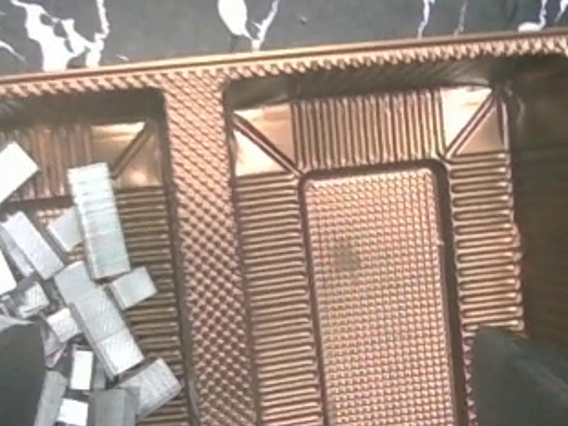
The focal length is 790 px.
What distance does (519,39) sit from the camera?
215 mm

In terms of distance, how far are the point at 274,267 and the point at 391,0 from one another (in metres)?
0.09

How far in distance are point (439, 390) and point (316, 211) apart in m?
0.07

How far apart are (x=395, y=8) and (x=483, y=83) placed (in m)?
0.04

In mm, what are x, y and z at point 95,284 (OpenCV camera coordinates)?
(-57, 22, 239)

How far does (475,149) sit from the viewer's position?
10.17 inches

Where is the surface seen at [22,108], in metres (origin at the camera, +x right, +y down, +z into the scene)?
(-0.070, -0.028, 0.212)

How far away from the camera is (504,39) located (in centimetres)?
21.5

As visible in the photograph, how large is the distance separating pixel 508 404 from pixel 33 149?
0.17 meters

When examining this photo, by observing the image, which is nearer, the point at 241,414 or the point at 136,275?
the point at 241,414

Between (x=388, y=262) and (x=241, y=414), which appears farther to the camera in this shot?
(x=388, y=262)

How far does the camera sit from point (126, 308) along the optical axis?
240 mm

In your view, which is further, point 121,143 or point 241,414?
point 121,143

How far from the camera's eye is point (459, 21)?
0.859 feet

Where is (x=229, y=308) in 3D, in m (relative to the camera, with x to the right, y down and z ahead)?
(-0.014, 0.025, 0.204)

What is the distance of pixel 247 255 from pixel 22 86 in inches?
3.46

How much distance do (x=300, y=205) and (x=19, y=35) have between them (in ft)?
0.33

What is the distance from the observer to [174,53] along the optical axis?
0.25m

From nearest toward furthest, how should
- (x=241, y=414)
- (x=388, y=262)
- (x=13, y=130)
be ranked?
(x=241, y=414)
(x=13, y=130)
(x=388, y=262)

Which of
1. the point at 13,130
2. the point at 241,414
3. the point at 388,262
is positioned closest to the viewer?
the point at 241,414

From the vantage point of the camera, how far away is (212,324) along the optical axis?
204 mm

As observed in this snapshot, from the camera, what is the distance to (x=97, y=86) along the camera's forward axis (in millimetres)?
199

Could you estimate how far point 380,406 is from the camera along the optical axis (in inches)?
10.13
